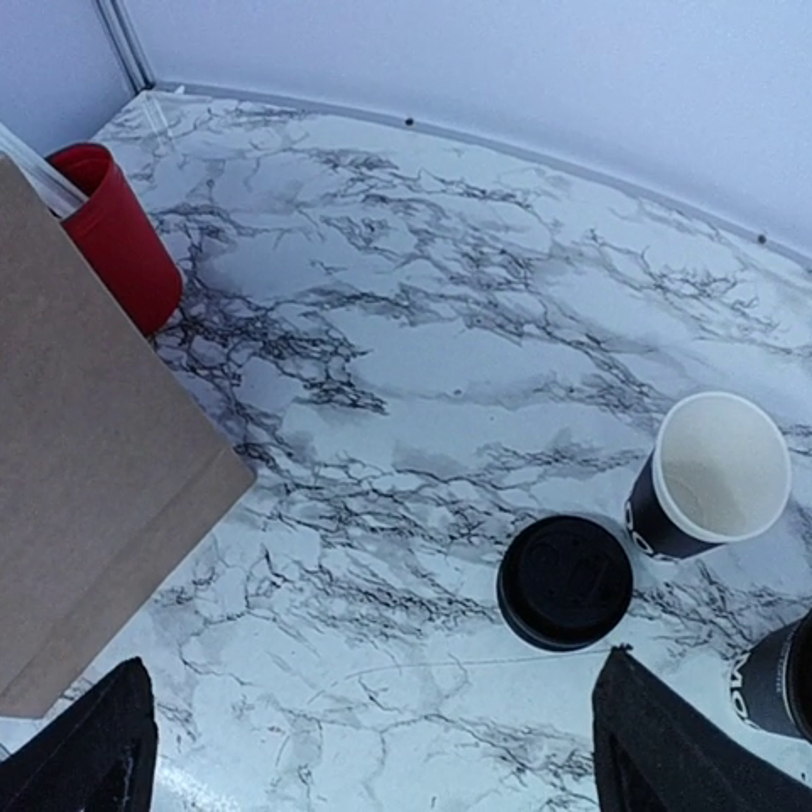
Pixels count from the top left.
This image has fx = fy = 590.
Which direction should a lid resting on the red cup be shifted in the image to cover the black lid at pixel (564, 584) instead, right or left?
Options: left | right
right
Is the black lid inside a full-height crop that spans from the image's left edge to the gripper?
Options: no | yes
no
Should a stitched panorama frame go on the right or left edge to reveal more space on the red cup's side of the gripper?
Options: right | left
left
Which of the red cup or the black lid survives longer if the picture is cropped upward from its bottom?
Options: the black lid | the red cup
the red cup
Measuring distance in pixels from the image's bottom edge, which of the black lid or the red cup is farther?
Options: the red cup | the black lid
the red cup
